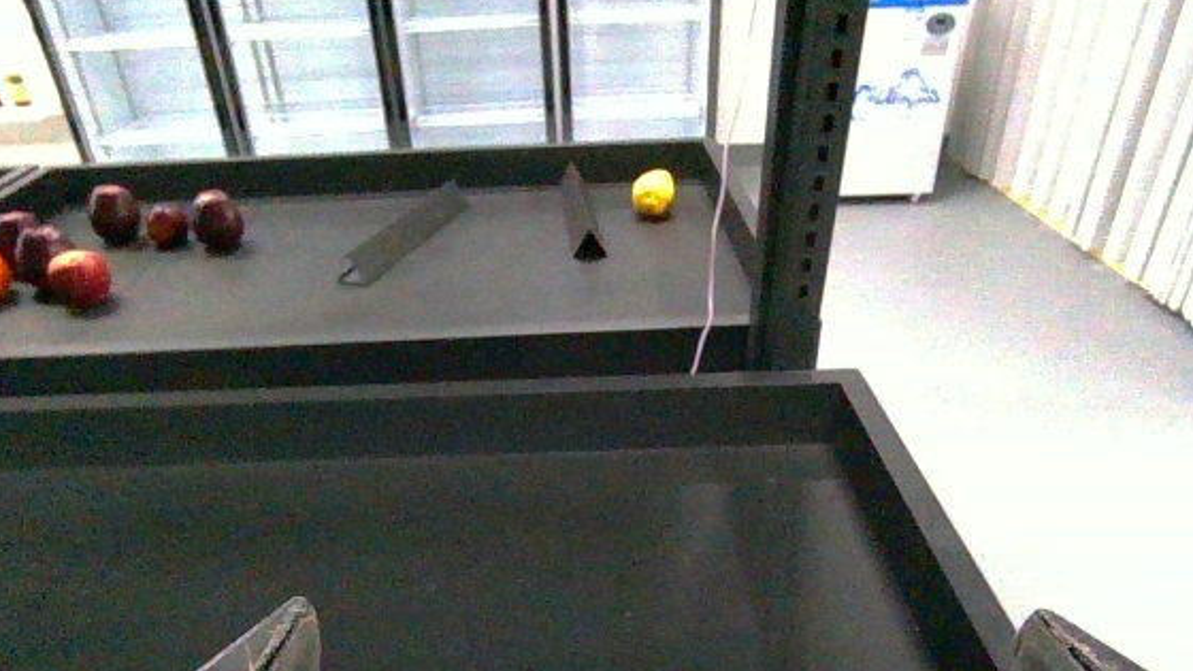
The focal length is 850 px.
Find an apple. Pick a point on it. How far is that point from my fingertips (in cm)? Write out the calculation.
Where the fingertips would meet: at (663, 635), depth ≈ 10.0 cm
Apple: at (77, 273), depth ≈ 113.9 cm
Ahead = object depth − fingertip depth = 113.9 − 10.0 = 103.9 cm
Right of the fingertips ≈ -71.1 cm
Down from the fingertips ≈ -25.5 cm
Straight-line distance = √(ahead² + right² + down²) = √(103.9² + (-71.1)² + (-25.5)²) = 128.5 cm
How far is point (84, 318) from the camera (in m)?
1.120
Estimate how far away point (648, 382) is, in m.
0.815
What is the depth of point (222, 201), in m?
1.300
